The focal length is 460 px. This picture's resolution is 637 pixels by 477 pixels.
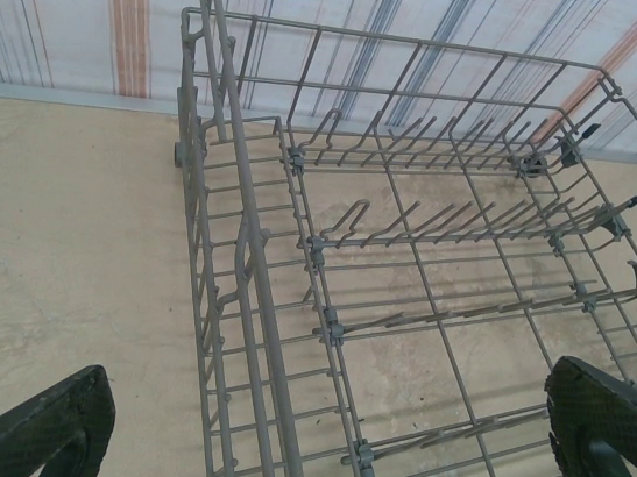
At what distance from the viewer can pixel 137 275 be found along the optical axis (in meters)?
0.410

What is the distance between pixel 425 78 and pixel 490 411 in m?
0.408

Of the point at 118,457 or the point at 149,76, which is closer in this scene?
the point at 118,457

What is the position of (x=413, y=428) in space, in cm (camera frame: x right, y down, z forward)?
(8.6, 17.1, 41.0)

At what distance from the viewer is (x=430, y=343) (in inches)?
18.09

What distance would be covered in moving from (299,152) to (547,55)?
0.371m

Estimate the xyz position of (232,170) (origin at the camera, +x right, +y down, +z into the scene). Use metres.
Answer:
(-0.094, -0.075, 0.498)

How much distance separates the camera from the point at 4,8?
1.418 ft

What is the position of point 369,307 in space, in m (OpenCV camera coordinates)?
(0.052, 0.070, 0.460)

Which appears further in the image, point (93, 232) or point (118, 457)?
point (93, 232)

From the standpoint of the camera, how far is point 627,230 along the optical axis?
0.519 metres

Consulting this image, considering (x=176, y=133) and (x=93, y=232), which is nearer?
(x=93, y=232)

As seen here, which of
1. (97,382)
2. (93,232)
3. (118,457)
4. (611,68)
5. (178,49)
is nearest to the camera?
(97,382)

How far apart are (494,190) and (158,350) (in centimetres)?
46.5

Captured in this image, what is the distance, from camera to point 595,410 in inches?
3.12

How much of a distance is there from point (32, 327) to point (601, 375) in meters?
0.400

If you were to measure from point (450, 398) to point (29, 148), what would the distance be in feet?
1.566

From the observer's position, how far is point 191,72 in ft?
1.158

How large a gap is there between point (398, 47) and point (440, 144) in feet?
0.508

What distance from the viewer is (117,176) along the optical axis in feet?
1.498

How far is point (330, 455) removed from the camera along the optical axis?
376mm

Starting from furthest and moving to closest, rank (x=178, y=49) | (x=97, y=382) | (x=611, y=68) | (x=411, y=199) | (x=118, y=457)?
1. (x=611, y=68)
2. (x=411, y=199)
3. (x=178, y=49)
4. (x=118, y=457)
5. (x=97, y=382)

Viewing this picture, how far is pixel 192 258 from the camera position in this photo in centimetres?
42.6
